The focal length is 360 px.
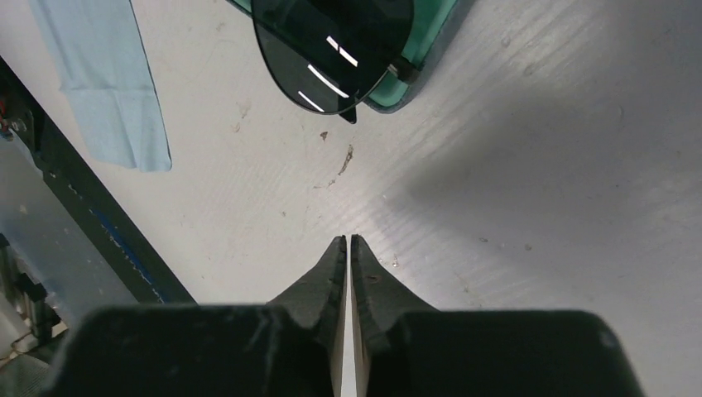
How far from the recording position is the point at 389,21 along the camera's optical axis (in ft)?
0.35

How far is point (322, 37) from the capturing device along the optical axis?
0.12m

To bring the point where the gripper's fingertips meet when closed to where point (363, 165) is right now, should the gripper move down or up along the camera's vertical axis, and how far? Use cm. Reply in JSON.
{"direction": "up", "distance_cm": 3.4}

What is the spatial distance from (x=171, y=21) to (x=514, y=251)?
0.21 m

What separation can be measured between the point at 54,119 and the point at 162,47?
20.7cm

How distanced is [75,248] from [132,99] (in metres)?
0.32

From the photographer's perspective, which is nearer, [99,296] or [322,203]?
[322,203]

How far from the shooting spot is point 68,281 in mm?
548

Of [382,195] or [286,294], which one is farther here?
[382,195]

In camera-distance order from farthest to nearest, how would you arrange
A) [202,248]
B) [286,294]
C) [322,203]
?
[202,248] → [322,203] → [286,294]

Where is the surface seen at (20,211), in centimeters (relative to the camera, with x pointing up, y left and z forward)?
(-1.5, 48.5, 53.0)

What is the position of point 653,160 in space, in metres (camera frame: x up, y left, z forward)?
(0.013, -0.093, 0.106)

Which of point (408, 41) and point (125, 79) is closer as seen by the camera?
point (408, 41)

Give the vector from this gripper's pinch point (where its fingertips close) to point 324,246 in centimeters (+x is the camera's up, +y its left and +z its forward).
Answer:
(-0.8, 1.1, 5.2)

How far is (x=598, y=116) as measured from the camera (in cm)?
10.9

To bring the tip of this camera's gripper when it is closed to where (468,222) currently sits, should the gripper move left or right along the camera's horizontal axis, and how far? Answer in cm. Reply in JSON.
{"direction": "right", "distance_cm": 5.2}

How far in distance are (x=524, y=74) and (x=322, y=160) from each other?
3.78 inches

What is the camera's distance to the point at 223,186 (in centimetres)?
23.1

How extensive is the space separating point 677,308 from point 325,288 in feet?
0.40

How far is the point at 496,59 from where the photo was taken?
0.12 metres

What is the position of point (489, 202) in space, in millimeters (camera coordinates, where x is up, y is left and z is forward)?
(0, -56, 139)

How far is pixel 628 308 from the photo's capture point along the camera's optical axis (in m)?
0.13

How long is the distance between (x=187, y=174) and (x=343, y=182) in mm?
132

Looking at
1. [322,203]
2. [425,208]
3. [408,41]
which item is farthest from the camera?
[322,203]

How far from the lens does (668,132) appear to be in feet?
0.33

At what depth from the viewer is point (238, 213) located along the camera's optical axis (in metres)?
0.23

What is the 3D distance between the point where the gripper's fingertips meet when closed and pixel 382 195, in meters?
0.03
